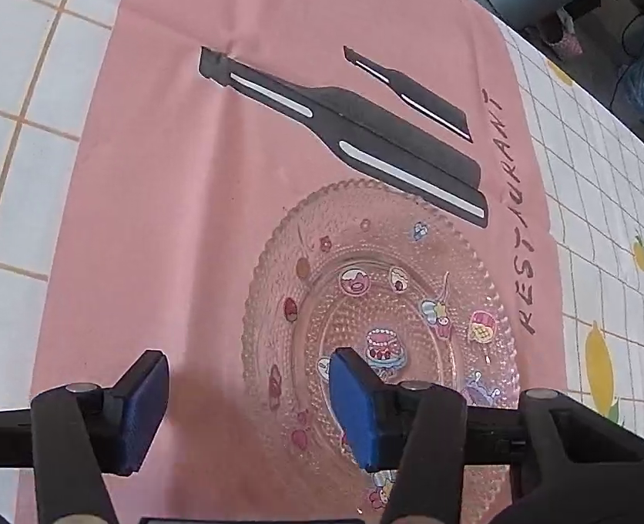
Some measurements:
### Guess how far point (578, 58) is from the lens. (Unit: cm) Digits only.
191

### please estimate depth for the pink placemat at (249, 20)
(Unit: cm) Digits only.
24

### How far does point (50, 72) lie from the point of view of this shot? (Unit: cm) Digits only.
17

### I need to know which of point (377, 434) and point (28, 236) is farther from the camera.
point (28, 236)

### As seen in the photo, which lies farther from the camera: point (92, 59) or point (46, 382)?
point (92, 59)

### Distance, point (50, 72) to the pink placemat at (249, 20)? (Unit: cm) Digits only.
10

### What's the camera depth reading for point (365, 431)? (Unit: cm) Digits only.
12

